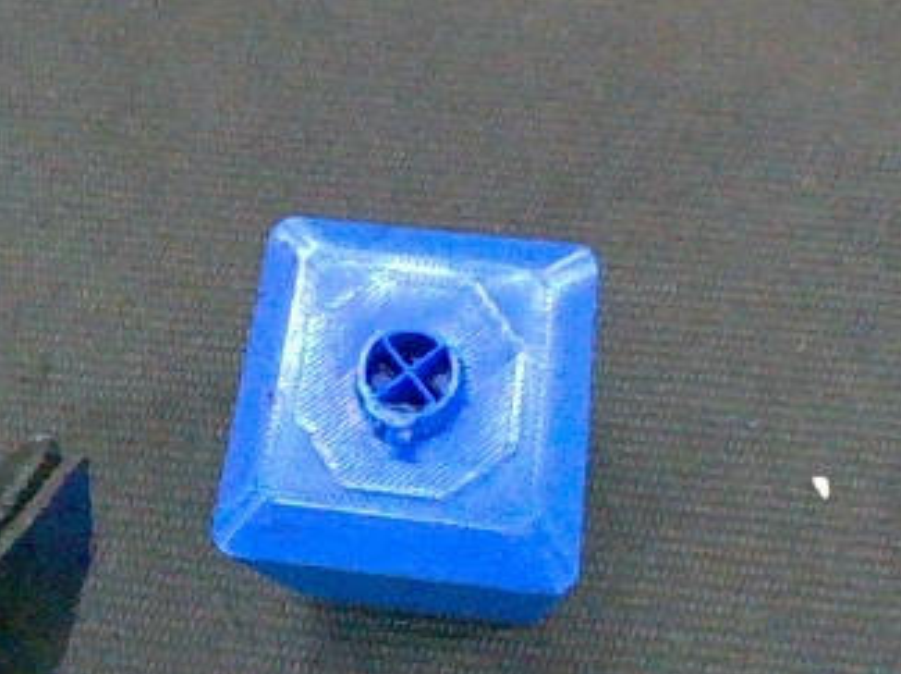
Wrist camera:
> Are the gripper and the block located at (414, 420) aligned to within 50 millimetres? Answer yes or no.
yes
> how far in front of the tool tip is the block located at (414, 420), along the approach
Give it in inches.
The block located at (414, 420) is 1.1 inches ahead.
